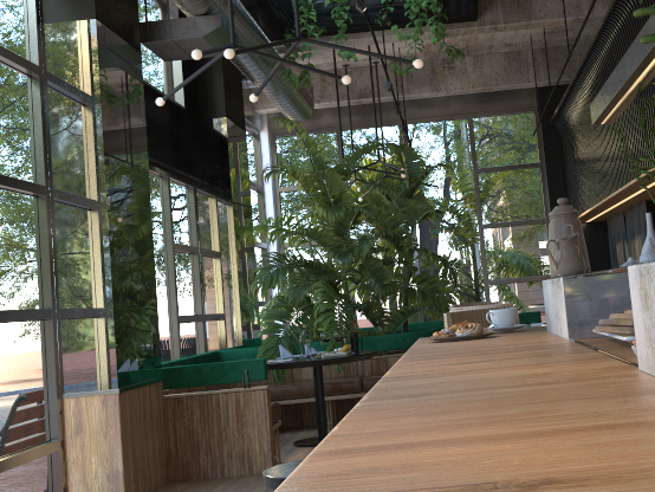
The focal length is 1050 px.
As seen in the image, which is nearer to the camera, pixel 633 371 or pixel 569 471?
pixel 569 471

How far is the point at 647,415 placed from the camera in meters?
0.99

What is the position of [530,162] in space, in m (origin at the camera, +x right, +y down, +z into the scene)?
(2.94, -1.21, 15.00)

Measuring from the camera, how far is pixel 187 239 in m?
11.0

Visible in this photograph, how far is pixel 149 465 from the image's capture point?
7.65 metres

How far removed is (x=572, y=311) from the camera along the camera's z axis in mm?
2324

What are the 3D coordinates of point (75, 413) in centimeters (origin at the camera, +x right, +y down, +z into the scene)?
(-164, 109, 715)

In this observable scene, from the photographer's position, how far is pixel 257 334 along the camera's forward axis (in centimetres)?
1190

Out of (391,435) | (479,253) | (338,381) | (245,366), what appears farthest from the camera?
(479,253)

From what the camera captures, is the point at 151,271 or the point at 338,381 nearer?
the point at 151,271

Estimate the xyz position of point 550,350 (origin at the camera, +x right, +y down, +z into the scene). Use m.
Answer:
(0.46, 0.22, 2.14)

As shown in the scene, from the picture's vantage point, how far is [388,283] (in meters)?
11.0

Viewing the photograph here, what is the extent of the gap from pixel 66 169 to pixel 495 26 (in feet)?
17.8

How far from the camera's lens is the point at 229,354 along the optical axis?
10980mm

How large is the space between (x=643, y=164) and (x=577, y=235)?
20.7 feet

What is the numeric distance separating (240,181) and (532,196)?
5.10 metres

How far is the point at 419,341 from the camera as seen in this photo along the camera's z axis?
3.28 meters

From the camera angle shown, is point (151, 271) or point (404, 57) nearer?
point (151, 271)

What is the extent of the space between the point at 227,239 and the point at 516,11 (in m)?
3.88

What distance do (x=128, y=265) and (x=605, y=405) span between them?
6.65 meters

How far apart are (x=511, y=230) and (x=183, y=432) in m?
8.01

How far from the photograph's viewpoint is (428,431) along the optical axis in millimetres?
1054

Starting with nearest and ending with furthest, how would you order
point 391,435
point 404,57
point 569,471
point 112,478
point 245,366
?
point 569,471 < point 391,435 < point 112,478 < point 245,366 < point 404,57
